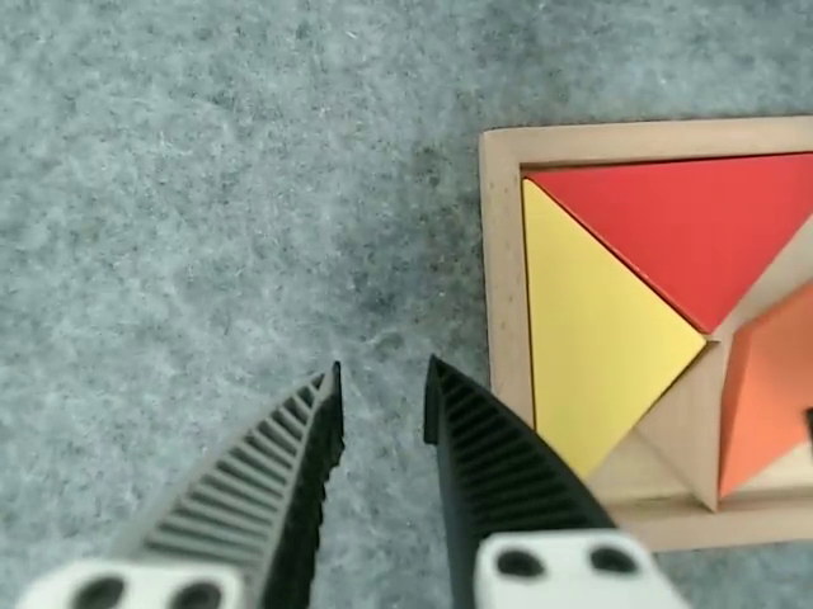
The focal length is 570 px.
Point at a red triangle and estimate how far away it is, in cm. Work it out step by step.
Position in the image: (699, 227)
Edge pixels: (670, 163), (679, 310)
Span in the image = sqrt((679 - 670)^2 + (310 - 163)^2) = 147 px
Actual span: about 4.2 cm
Distance = focal length * actual span / span in the image = 570 * 4.2 / 147 = 16.3 cm
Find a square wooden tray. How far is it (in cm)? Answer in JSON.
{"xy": [771, 510], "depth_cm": 16.6}
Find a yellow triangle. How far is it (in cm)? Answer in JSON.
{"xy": [611, 345], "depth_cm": 16.1}
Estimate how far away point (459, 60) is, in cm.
16.9
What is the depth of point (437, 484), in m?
0.168
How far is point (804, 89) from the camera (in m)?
0.172
